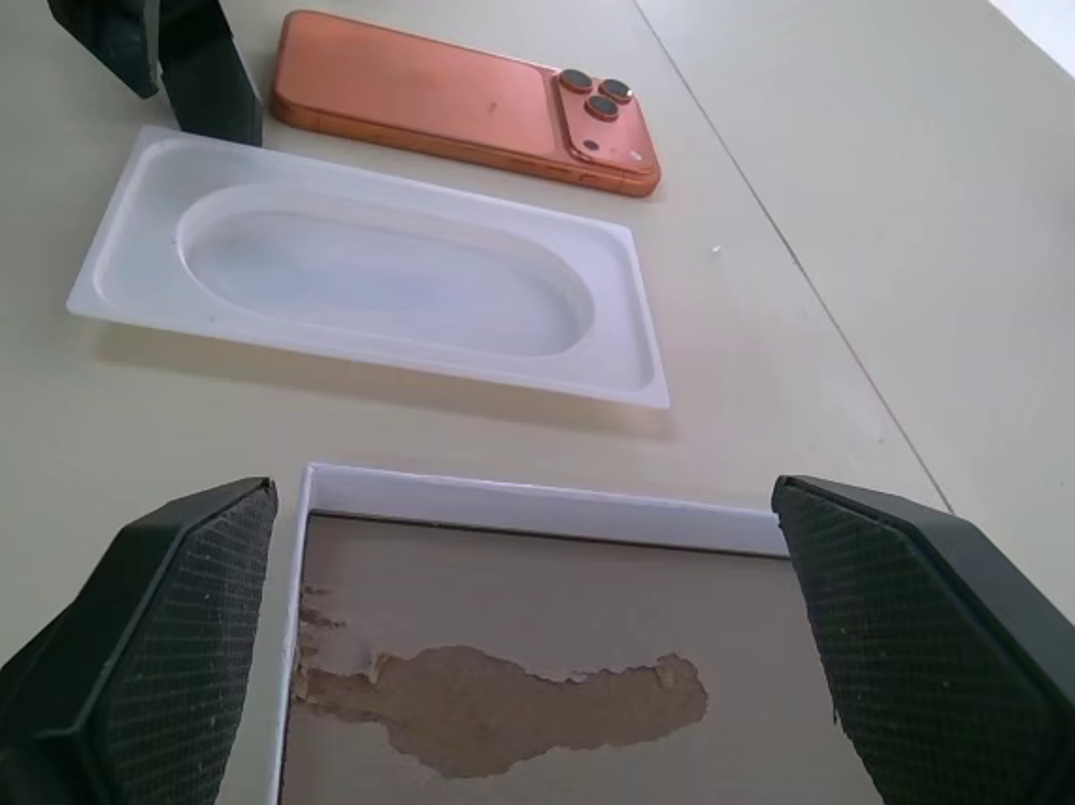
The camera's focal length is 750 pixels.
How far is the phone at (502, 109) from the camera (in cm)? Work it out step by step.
Physical size ≈ 16.6 cm
Opposite edges: (277, 63), (652, 140)
Size in the image = sqrt((652 - 277)^2 + (140 - 63)^2) = 383 px
Depth = focal length * physical size / size in the image = 750 * 16.6 / 383 = 32.5 cm
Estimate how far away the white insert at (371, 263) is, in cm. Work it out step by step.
Physical size ≈ 18.3 cm
Opposite edges: (105, 219), (648, 309)
Size in the image = sqrt((648 - 105)^2 + (309 - 219)^2) = 550 px
Depth = focal length * physical size / size in the image = 750 * 18.3 / 550 = 25.0 cm
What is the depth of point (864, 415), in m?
0.279
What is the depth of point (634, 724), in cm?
18.0
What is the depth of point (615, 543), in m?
0.211
